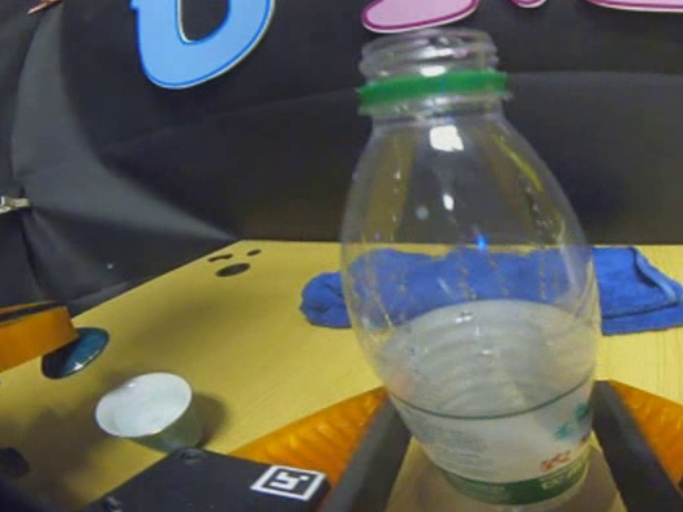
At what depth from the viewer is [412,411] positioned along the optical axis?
110 millimetres

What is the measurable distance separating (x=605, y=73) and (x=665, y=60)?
0.225 feet

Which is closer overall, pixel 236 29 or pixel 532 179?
pixel 532 179

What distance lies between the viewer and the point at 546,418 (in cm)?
9.6

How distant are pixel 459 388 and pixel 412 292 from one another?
0.03 m

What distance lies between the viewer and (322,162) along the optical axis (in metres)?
0.52

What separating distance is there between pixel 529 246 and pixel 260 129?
49.0cm

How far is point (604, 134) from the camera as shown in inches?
13.64

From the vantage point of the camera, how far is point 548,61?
0.34 metres

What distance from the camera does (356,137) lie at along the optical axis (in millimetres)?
500

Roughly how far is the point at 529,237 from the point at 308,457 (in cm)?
9.1

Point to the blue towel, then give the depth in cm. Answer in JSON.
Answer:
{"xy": [635, 285], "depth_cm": 29.0}

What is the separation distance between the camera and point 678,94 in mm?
282

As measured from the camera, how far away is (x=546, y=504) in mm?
122

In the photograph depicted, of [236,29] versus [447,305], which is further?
[236,29]

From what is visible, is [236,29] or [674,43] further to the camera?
[236,29]

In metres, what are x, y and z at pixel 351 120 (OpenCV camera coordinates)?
(0.003, -0.186, 0.488)

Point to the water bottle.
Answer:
[472,283]

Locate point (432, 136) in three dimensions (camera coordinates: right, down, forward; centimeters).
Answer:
(1.9, -3.0, 8.6)
